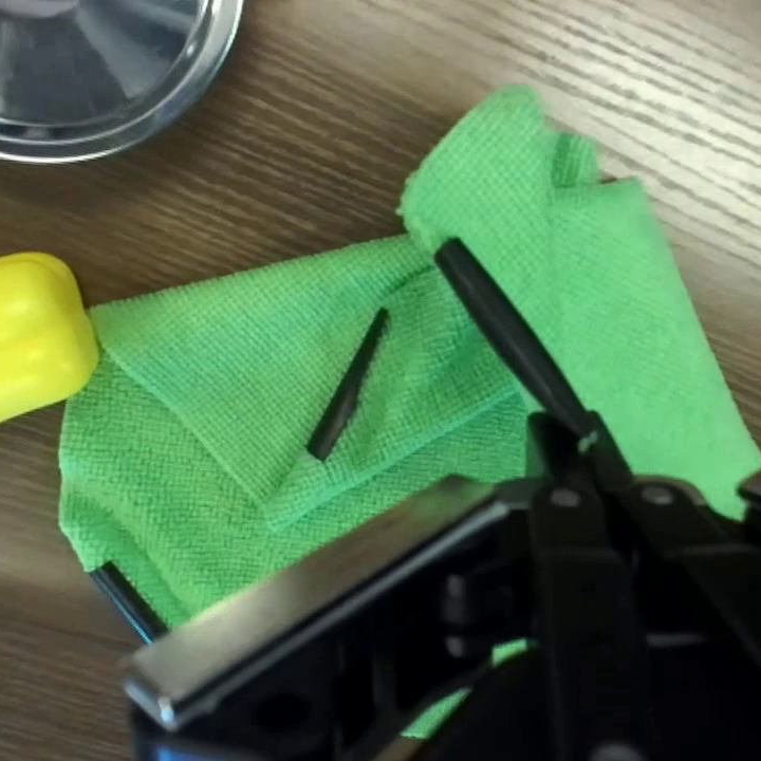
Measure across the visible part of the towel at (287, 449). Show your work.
Actual span ≈ 19.7 cm
Edge pixels: (72, 544), (680, 277)
Span in pixels = sqrt((680 - 72)^2 + (544 - 277)^2) = 664 px
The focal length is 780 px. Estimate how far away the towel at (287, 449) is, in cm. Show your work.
Depth = focal length * actual span / span in pixels = 780 * 19.7 / 664 = 23.1 cm
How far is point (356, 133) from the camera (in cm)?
22.2
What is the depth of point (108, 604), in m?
0.25
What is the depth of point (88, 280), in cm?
22.3
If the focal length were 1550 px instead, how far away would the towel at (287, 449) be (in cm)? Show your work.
Depth = focal length * actual span / span in pixels = 1550 * 19.7 / 664 = 46.0 cm
